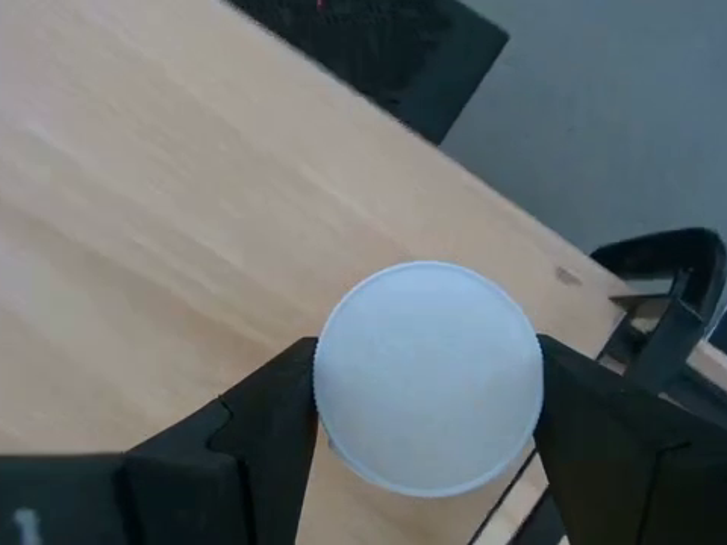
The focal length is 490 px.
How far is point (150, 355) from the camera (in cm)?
15.3
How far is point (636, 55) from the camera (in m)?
1.226
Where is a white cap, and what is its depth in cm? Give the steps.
Position in the image: (427, 356)
Edges: (427, 262), (427, 495)
Apparent size = 495 - 262 = 233 px
Real size ~ 4.3 cm
Distance = focal length * real size / apparent size = 490 * 4.3 / 233 = 9.0 cm
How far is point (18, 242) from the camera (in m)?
0.153
